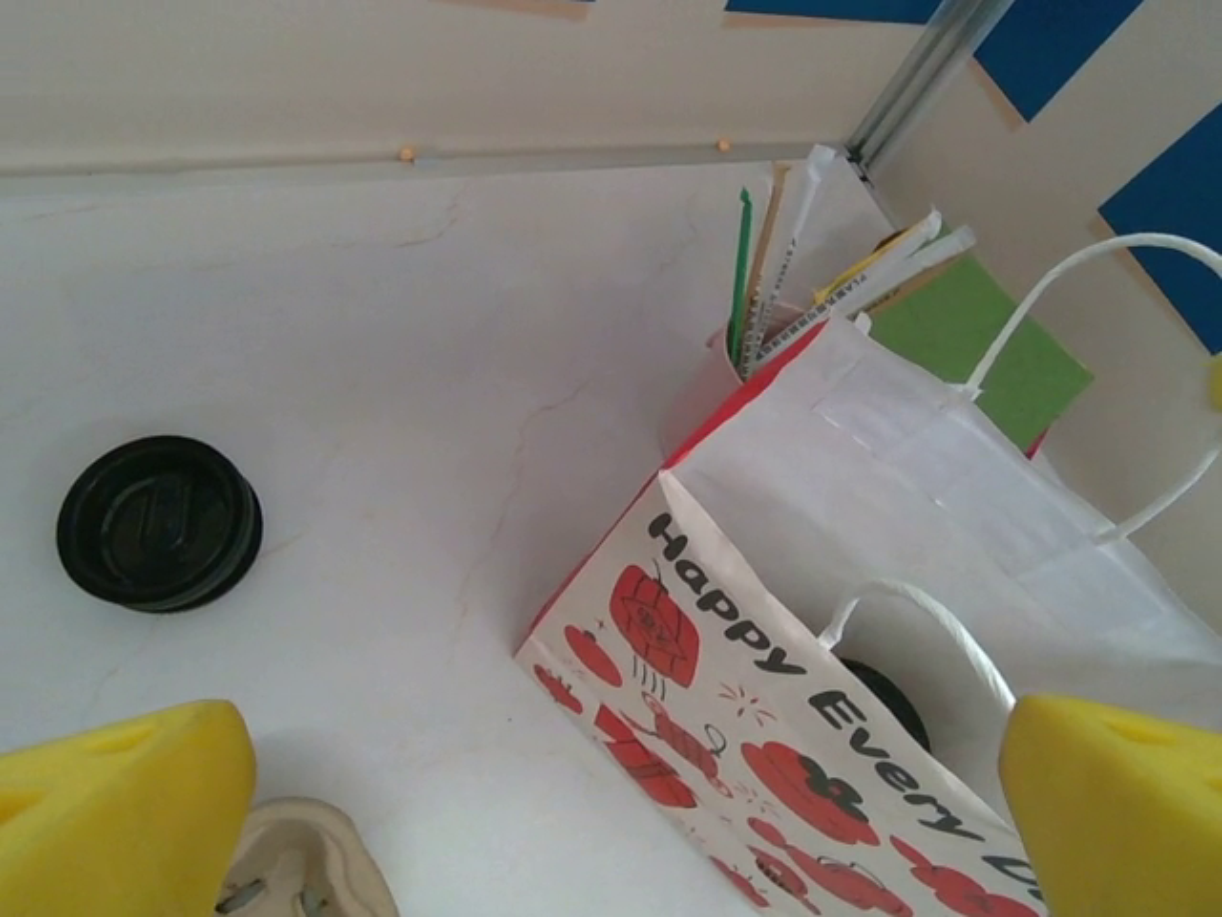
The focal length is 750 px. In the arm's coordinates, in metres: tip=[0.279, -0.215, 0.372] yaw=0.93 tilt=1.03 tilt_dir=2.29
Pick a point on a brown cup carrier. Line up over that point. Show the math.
Brown cup carrier: pixel (302, 864)
Spot straight below the gripper: (397, 870)
Error right in the picture ≈ -0.046 m
Error up in the picture ≈ 0.001 m
Picture right, in the arm's axes = (cos(yaw), sin(yaw)) = (cos(0.93), sin(0.93)) = (0.598, 0.802)
Picture up, in the arm's axes = (-sin(yaw), cos(yaw)) = (-0.802, 0.598)
Move = error right × picture right + error up × picture up = -0.046 × (0.598, 0.802) + 0.001 × (-0.802, 0.598) = (-0.028, -0.036) m
Goal = tip + move = (0.279, -0.215) + (-0.028, -0.036) = (0.251, -0.251) m
Distance to move = √((-0.028)² + (-0.036)²) = 0.046 m
Lined up before moving (within 0.02 m)? 0.046 ≥ 0.02, so no
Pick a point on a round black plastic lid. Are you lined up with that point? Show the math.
Round black plastic lid: pixel (159, 533)
Spot straight below the gripper: (397, 870)
Error right in the picture ≈ -0.147 m
Error up in the picture ≈ 0.152 m
Picture right, in the arm's axes = (cos(yaw), sin(yaw)) = (cos(0.93), sin(0.93)) = (0.598, 0.802)
Picture up, in the arm's axes = (-sin(yaw), cos(yaw)) = (-0.802, 0.598)
Move = error right × picture right + error up × picture up = -0.147 × (0.598, 0.802) + 0.152 × (-0.802, 0.598) = (-0.210, -0.027) m
Goal = tip + move = (0.279, -0.215) + (-0.210, -0.027) = (0.069, -0.242) m
Distance to move = √((-0.210)² + (-0.027)²) = 0.212 m
Lined up (within 0.02 m)? 0.212 ≥ 0.02, so no
